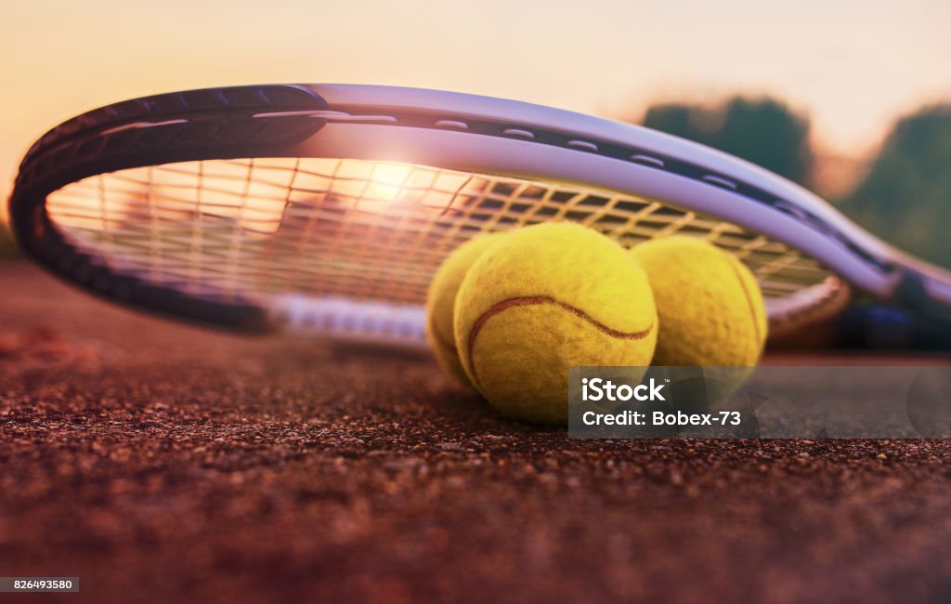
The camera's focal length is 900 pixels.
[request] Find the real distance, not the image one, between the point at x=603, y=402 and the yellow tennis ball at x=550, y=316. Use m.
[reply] 0.034
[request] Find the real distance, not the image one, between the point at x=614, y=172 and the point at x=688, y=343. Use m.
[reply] 0.070
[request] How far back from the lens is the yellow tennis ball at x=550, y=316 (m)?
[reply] 0.291
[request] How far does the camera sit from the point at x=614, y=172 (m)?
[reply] 0.300
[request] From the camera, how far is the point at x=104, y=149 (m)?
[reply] 0.290
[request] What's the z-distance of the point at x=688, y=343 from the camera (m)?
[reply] 0.324
